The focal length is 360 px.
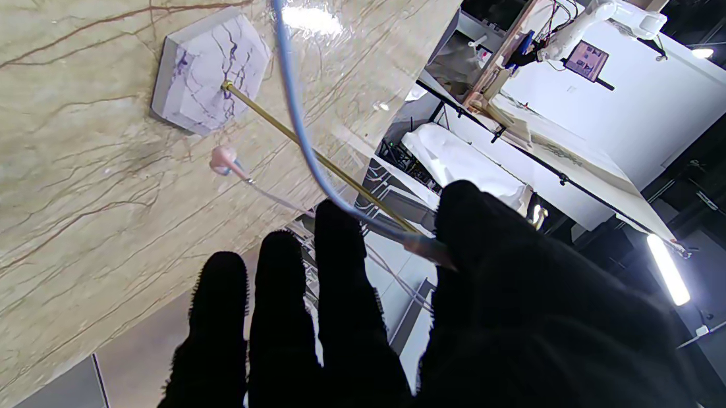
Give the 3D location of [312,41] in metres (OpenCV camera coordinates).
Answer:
(-0.049, -0.158, 0.343)

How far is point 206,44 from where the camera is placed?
0.22 m

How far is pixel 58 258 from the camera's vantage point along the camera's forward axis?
10.01 inches

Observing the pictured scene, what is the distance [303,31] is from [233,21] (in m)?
0.10

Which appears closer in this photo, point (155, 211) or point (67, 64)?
point (67, 64)

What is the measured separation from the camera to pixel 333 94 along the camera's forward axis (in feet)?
1.51

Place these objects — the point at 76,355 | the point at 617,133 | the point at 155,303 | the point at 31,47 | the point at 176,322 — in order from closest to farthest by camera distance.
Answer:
the point at 31,47 < the point at 76,355 < the point at 155,303 < the point at 176,322 < the point at 617,133

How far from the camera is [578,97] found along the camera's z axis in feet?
11.90

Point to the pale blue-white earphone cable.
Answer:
(290, 87)

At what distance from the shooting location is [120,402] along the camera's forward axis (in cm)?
40.0

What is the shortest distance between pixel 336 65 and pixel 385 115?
0.33 metres

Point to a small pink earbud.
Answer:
(221,159)

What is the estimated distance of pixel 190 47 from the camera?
0.706 ft

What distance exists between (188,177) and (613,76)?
13.919ft

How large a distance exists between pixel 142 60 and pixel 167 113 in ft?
0.12

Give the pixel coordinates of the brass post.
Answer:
(321, 158)

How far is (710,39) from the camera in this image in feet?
12.56

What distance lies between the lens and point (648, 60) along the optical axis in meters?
3.37

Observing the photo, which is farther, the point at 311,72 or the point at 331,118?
the point at 331,118

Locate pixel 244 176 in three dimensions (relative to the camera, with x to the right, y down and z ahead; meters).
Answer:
(-0.135, -0.031, 0.406)
